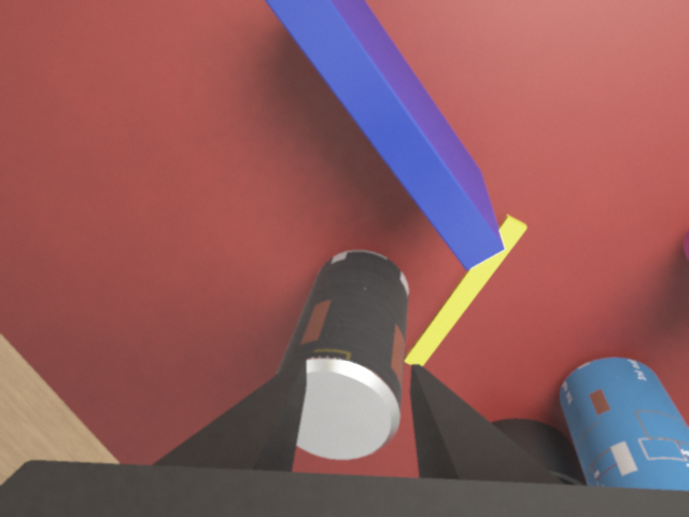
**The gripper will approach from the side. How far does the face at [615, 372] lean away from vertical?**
0°

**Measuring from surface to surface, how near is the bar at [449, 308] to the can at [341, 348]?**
2.2 centimeters

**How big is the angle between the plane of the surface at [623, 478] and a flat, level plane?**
90°

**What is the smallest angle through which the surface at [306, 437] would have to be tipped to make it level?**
0°

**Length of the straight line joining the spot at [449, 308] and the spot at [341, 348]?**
12.6 centimeters

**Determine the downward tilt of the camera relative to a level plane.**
61°

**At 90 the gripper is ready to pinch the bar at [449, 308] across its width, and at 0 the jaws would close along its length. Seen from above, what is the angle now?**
65°

